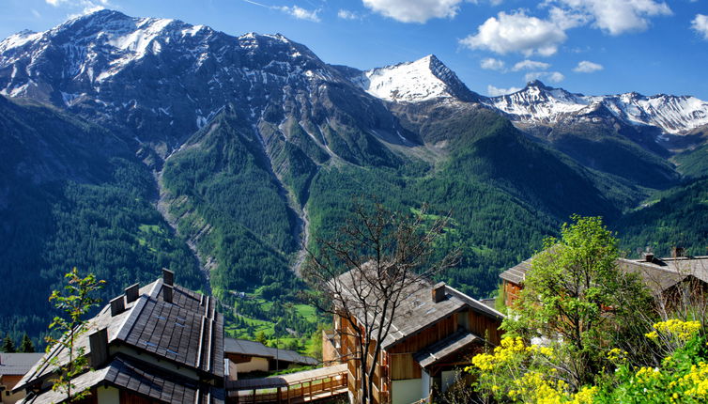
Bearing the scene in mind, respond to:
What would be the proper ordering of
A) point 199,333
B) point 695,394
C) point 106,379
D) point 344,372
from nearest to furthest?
point 695,394, point 106,379, point 199,333, point 344,372

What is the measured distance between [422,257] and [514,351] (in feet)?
19.7

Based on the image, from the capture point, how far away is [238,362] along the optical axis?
48.8m

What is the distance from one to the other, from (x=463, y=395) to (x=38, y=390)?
22.8 m

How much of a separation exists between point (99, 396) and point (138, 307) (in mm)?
8267

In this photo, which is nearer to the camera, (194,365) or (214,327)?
(194,365)

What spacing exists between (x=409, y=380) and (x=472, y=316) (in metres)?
6.49

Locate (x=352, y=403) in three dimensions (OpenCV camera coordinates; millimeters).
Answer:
(-109, 15519, 34406)

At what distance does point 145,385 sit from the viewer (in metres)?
22.1

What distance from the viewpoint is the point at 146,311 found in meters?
28.9

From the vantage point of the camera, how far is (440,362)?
99.0ft

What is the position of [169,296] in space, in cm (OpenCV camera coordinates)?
(-1413, 722, 3419)

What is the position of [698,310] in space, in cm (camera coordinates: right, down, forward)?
(1475, 465, 1914)

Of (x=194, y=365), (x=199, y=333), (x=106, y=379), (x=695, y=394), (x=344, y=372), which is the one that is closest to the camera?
(x=695, y=394)

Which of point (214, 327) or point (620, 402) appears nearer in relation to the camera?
point (620, 402)

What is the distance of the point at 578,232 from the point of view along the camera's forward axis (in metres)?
23.4

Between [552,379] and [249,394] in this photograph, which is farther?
[249,394]

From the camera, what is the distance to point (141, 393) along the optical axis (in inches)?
840

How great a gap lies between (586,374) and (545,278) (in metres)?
4.84

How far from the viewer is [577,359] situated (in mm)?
20172

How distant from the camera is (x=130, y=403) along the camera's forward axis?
2153 centimetres

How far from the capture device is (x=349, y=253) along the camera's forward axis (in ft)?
76.0

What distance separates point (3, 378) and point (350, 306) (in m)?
37.3
